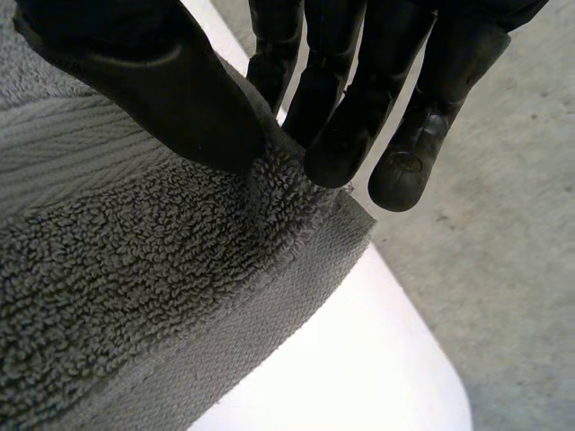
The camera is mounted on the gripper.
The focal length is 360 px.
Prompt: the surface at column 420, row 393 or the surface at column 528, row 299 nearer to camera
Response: The surface at column 420, row 393 is nearer.

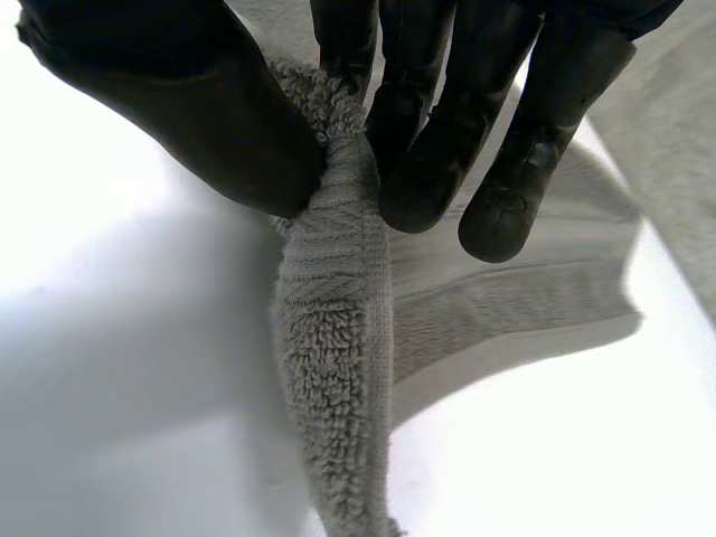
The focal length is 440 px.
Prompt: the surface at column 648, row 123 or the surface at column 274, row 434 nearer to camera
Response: The surface at column 274, row 434 is nearer.

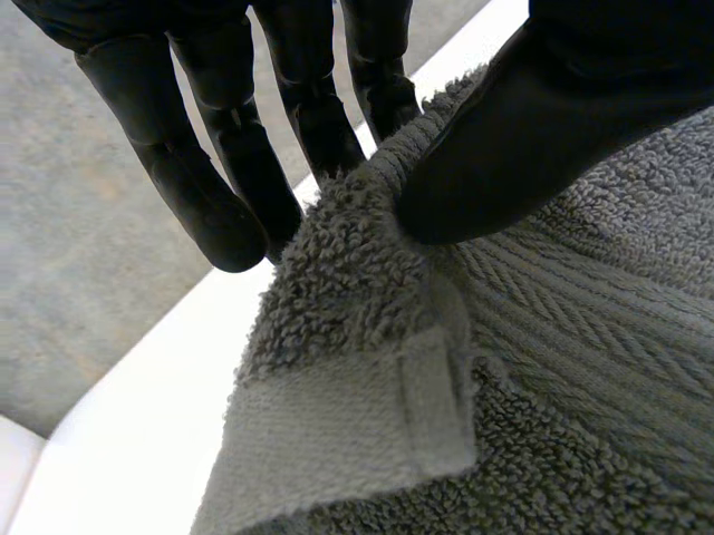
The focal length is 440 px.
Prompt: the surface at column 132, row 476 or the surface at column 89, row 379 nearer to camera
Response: The surface at column 132, row 476 is nearer.

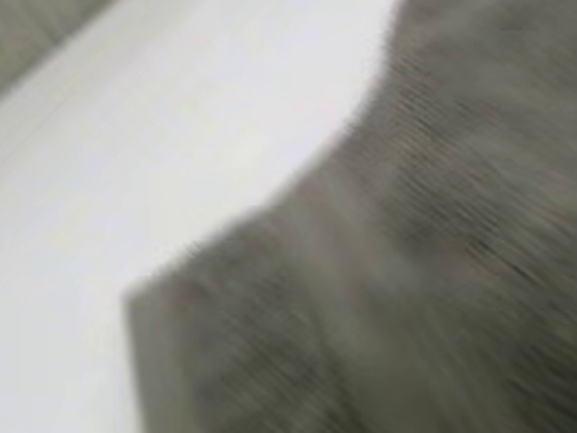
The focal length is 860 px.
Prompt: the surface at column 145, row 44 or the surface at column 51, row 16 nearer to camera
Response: The surface at column 145, row 44 is nearer.

